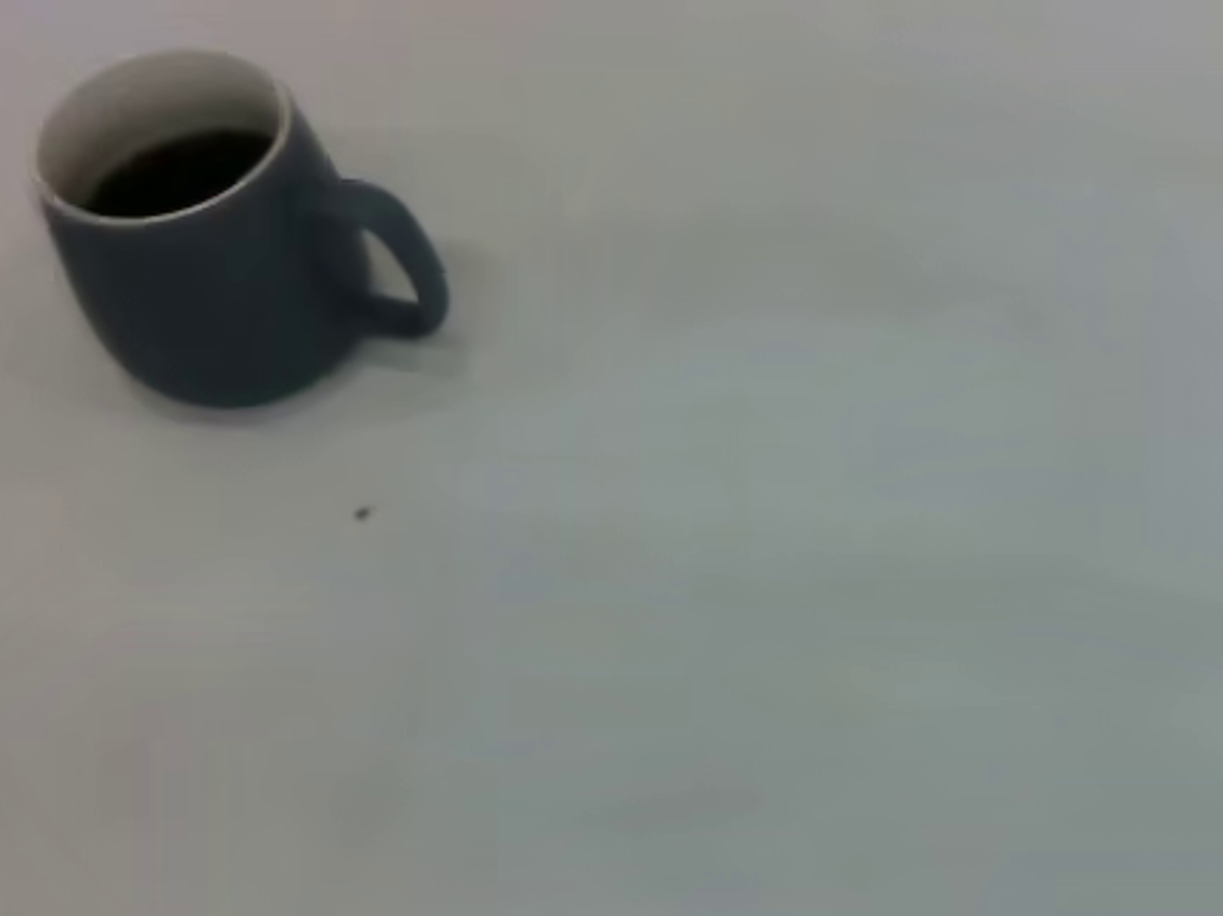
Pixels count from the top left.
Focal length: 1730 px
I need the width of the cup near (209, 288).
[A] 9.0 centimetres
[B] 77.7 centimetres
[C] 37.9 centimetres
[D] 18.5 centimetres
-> [A] 9.0 centimetres
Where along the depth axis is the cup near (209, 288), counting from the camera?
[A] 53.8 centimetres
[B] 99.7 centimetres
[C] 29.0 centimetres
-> [A] 53.8 centimetres
